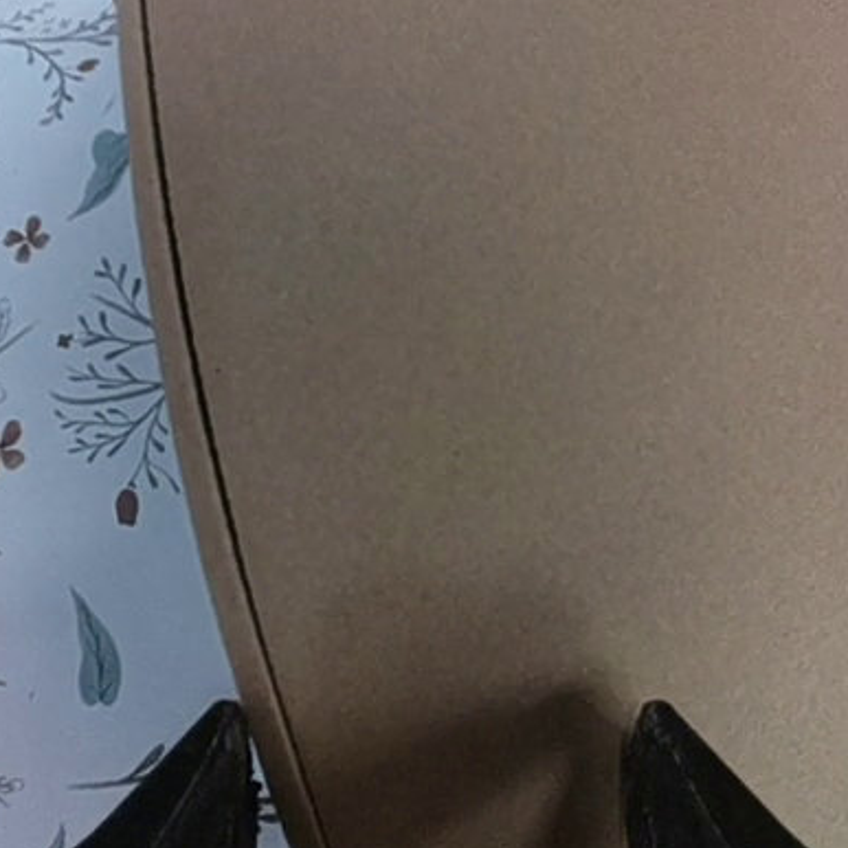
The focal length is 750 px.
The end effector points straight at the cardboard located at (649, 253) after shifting 34 mm right and 52 mm up.
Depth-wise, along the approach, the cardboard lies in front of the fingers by 54 mm.
